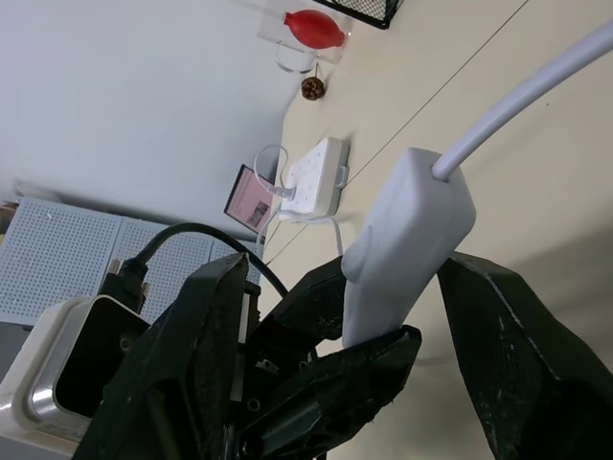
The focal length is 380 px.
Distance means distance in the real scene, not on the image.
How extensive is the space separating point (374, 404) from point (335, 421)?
0.012 meters

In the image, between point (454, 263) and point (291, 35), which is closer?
point (454, 263)

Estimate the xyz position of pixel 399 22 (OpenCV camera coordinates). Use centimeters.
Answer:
(10.0, -21.3, 38.4)

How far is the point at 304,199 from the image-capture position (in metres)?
0.449

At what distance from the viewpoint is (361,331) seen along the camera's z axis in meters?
0.100

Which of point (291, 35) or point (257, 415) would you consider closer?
point (257, 415)

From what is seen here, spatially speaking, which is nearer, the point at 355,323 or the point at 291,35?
the point at 355,323

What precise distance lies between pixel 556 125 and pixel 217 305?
0.561 ft

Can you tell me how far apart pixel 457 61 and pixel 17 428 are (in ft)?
0.994

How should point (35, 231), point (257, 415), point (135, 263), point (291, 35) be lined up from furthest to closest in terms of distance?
point (35, 231) → point (291, 35) → point (135, 263) → point (257, 415)

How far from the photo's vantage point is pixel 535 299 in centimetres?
7.0

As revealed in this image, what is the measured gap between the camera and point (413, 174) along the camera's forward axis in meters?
0.077

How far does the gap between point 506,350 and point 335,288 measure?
0.064 m

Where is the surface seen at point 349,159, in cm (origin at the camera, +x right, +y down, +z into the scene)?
(5.2, -8.0, 42.3)

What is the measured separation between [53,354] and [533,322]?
132 mm

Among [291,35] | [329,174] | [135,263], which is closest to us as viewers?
[135,263]

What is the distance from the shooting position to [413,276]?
0.278ft

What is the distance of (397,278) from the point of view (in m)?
0.086

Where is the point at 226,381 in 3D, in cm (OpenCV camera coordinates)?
(-1.6, 3.2, 7.9)

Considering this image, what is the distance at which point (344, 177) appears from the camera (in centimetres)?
40.9

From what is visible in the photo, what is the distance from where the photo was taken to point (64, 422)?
110 millimetres

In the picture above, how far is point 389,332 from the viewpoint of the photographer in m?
0.100
